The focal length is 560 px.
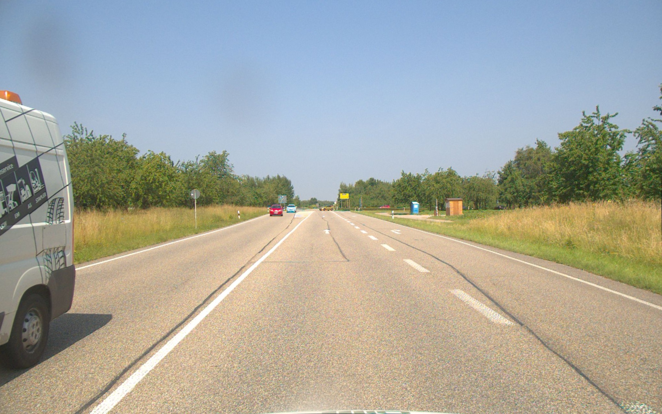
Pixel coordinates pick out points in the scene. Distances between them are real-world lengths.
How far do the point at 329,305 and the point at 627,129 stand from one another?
4196 cm

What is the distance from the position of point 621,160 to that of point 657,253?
34.7m

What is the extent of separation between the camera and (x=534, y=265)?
14609 millimetres

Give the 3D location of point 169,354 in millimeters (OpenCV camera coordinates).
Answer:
(-1770, 1521, 5885)

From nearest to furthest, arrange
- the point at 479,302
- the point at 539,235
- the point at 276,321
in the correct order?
1. the point at 276,321
2. the point at 479,302
3. the point at 539,235

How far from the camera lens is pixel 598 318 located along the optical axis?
7.96 metres

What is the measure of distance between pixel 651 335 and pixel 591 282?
16.0 feet

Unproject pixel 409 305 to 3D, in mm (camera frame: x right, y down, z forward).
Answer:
(1164, 1539, 8866)

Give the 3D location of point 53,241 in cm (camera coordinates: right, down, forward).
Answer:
(-286, 36, 564)

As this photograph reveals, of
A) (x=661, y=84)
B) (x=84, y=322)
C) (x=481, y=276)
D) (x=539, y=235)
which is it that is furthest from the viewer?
(x=661, y=84)

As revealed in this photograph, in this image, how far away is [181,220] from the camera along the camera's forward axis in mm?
36747

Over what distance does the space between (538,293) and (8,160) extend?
843 cm

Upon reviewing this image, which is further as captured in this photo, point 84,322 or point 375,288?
point 375,288

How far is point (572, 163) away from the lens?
41242 millimetres

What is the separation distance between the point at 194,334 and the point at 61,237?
6.33ft

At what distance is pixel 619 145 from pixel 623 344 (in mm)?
38605

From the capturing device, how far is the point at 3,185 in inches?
188

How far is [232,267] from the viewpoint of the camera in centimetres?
1435

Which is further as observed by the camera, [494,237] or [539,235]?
[494,237]

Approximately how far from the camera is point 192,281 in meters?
11.6

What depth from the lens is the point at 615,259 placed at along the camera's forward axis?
14755mm

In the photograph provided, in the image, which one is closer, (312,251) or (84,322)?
(84,322)

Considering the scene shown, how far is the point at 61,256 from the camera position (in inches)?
229
